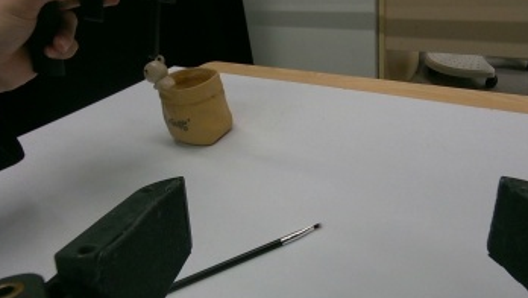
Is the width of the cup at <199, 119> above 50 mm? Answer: yep
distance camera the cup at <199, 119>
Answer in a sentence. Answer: In this image, the depth of the cup at <199, 119> is roughly 38.9 cm.
